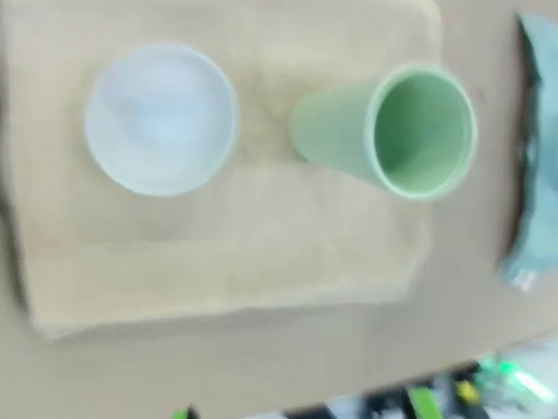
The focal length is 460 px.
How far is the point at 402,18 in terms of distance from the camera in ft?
1.55

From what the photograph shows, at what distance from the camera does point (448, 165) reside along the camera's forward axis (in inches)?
12.07

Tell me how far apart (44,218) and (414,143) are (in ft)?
1.02

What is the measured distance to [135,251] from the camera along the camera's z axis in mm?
397

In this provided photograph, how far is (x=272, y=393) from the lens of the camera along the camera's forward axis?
19.99 inches

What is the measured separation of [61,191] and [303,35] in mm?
269

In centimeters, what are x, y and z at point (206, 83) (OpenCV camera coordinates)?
(-6.3, -11.0, 38.8)

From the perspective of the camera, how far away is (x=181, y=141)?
37.8 cm

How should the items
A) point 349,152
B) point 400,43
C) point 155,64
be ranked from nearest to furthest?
point 349,152 → point 155,64 → point 400,43

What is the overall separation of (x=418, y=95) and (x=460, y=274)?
1.177 feet

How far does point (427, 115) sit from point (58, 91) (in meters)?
0.30

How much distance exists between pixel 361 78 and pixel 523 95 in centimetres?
28.3

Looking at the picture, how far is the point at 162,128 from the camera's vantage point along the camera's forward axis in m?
0.38

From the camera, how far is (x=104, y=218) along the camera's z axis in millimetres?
381

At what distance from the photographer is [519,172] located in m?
0.59

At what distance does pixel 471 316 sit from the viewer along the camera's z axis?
0.61 metres

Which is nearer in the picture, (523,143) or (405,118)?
(405,118)

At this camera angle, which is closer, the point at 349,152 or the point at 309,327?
the point at 349,152

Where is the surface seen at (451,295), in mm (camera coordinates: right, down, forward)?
(240, 117, 599)

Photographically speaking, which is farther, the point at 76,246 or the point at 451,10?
the point at 451,10

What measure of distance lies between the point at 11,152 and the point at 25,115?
3.3 cm

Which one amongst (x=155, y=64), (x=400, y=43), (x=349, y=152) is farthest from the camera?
(x=400, y=43)

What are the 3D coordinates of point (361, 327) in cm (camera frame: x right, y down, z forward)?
(10.3, 14.5, 54.9)
